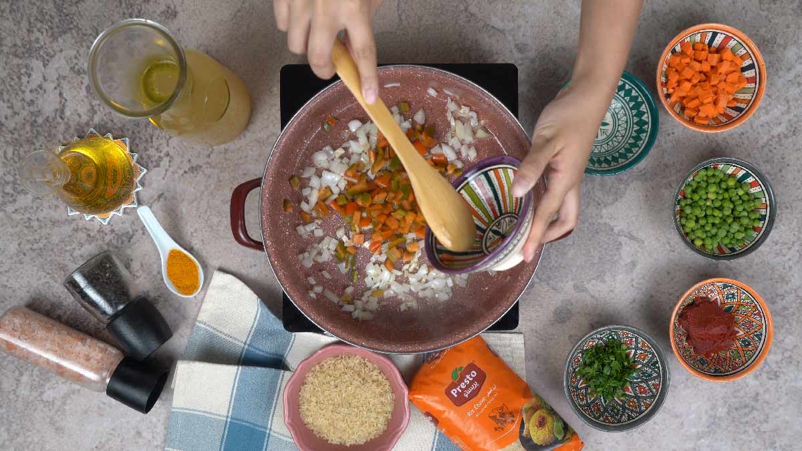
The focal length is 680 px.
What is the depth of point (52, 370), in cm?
77.4
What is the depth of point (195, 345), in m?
0.785
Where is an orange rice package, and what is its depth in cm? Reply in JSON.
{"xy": [486, 403], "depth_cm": 75.4}
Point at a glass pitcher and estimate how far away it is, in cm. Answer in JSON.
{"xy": [167, 83], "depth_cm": 66.1}
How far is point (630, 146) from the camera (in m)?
0.760
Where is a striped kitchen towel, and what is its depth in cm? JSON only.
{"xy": [260, 373], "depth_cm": 77.8}
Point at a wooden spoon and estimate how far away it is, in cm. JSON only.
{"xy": [418, 170], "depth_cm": 58.7}
